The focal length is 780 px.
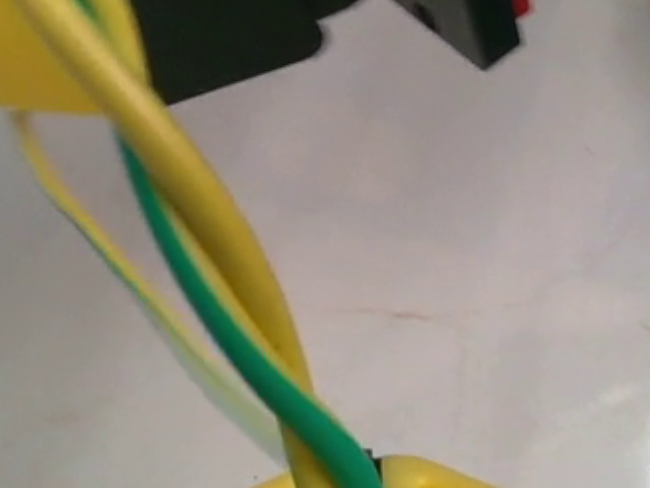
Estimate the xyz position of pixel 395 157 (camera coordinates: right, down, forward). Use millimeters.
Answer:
(35, -42, 378)

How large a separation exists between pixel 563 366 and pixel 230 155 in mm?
182

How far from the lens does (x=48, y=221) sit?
36.3 centimetres

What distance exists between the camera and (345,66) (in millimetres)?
410

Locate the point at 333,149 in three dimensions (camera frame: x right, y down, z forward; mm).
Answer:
(5, -46, 382)

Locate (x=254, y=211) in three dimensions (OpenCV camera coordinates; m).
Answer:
(-0.032, -0.015, 0.364)

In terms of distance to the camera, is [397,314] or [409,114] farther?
[409,114]

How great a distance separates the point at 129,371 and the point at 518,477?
6.28 inches

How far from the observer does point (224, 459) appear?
304mm

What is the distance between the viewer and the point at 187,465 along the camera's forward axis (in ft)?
0.996

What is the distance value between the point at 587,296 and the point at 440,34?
0.231m

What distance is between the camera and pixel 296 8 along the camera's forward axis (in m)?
0.131

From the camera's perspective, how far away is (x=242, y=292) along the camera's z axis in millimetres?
59

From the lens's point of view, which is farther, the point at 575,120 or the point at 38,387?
the point at 575,120

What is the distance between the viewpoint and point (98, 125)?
392mm

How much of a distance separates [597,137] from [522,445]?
164 millimetres

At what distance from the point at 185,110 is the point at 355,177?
9.6 centimetres

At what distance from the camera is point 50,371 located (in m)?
0.325

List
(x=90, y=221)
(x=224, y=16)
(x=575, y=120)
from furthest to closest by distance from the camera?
(x=575, y=120)
(x=90, y=221)
(x=224, y=16)

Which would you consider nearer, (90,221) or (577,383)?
(577,383)

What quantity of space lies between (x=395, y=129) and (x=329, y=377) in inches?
5.27

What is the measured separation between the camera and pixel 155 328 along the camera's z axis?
0.332 m

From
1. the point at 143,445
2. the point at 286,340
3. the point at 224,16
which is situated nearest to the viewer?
the point at 286,340
